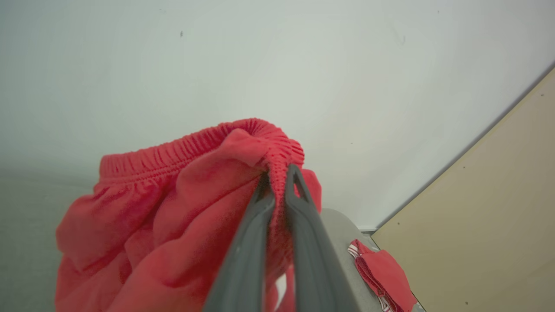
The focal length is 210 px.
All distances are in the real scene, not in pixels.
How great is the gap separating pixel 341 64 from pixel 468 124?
93.7cm

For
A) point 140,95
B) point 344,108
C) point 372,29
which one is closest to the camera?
point 140,95

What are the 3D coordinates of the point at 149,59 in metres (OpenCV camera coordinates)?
(-0.210, -0.174, 0.333)

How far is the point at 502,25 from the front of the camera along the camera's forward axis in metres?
0.648

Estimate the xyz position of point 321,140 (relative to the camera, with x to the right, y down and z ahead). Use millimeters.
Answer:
(130, -77, 636)

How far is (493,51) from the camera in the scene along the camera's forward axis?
0.726 metres

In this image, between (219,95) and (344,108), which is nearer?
(219,95)

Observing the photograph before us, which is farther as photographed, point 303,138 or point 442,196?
point 442,196

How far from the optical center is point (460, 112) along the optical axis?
913 millimetres

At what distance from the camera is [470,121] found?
0.995 meters

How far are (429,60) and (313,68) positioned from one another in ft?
1.389

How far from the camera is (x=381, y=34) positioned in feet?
1.650

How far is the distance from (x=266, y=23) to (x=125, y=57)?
24.3cm

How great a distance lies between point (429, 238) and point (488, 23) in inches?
35.67

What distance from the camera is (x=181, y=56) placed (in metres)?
0.352

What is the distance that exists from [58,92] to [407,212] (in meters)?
1.409

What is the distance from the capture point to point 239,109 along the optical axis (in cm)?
45.9

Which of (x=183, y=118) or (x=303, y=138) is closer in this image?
(x=183, y=118)

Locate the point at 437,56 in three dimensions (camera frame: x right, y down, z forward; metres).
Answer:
(0.493, -0.341, 0.632)

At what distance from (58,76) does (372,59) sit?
2.087ft

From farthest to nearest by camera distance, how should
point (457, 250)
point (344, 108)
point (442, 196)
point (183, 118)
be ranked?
1. point (442, 196)
2. point (457, 250)
3. point (344, 108)
4. point (183, 118)

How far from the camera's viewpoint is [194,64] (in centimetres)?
36.8

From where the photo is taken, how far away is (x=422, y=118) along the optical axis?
0.806 meters
